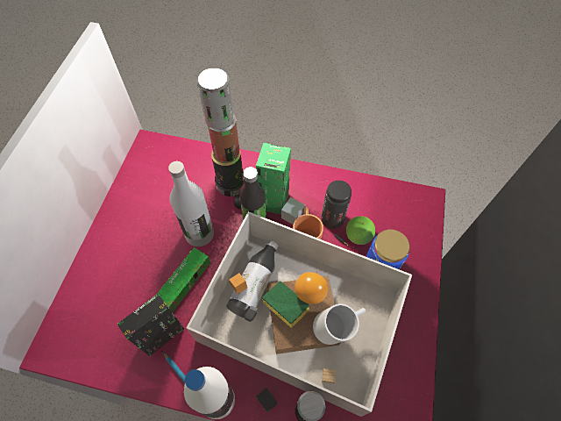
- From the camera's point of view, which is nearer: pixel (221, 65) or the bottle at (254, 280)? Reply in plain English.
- Looking at pixel (221, 65) and the bottle at (254, 280), what sits nearer the lens is the bottle at (254, 280).
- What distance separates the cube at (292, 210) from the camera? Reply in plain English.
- The distance from the camera to the cube at (292, 210) comes out to 1117 mm.
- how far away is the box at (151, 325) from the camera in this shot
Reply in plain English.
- The depth at the box at (151, 325) is 867 mm.
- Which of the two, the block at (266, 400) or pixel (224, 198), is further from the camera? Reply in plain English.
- From the camera's viewpoint, the farther of the block at (266, 400) and pixel (224, 198) is pixel (224, 198).
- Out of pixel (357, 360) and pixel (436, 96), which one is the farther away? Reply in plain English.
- As for pixel (357, 360) and pixel (436, 96), the farther away is pixel (436, 96).
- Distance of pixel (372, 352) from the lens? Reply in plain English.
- Pixel (372, 352) has a depth from the camera of 986 mm.
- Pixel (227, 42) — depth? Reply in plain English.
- The image puts pixel (227, 42) at a depth of 2554 mm.
